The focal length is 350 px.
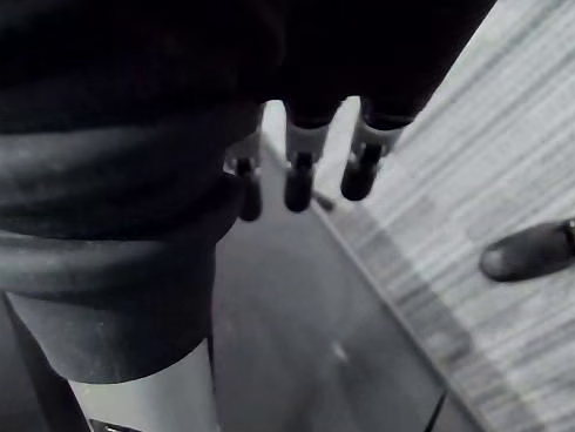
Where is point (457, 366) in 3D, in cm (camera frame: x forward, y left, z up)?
(56.5, -27.1, -24.2)

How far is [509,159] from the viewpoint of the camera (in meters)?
0.55

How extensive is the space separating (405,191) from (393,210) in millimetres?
37

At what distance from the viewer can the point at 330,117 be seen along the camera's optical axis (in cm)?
14.4

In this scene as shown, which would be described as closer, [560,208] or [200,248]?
[200,248]

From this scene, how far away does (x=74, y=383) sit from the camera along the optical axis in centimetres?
6.4

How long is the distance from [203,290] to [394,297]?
607mm

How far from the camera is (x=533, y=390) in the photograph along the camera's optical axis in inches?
20.18

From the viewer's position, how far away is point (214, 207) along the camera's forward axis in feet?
0.20

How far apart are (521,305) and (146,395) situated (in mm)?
598

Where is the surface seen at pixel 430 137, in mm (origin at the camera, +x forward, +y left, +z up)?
(608, -232, 126)

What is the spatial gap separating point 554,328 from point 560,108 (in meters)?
0.30

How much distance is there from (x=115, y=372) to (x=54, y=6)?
0.06 m

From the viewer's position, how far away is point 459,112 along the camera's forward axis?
58.6cm

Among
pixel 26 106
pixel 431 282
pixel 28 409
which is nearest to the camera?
pixel 26 106

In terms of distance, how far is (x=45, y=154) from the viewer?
0.04 metres

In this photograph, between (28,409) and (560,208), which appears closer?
(28,409)

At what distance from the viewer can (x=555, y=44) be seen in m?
0.53

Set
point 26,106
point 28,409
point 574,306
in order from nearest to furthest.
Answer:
1. point 26,106
2. point 28,409
3. point 574,306

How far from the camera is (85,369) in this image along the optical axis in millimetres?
61

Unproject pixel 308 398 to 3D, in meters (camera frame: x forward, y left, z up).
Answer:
(0.203, -0.012, -0.108)

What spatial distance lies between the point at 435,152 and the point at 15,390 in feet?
2.03

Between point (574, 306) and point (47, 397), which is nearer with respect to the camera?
point (47, 397)
